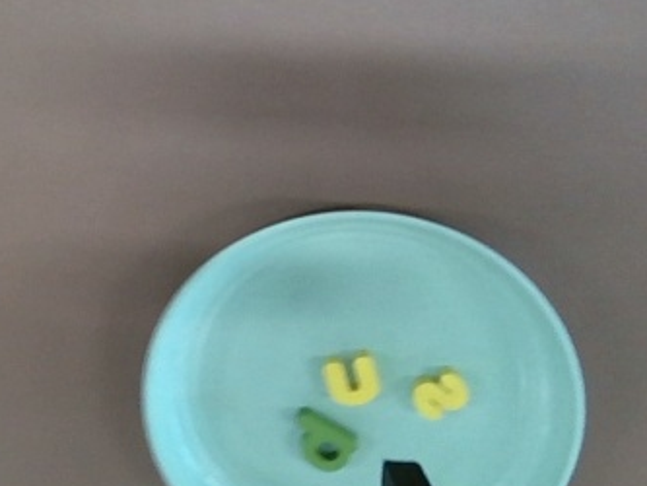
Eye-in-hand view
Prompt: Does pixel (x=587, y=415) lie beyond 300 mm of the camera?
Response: Yes

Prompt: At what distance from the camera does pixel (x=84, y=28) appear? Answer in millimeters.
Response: Depth: 326 mm.

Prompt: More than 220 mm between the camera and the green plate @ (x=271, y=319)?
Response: Yes

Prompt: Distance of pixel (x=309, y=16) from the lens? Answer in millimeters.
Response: Close to 322 mm.

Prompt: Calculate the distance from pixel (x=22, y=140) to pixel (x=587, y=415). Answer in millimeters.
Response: Roughly 298 mm.

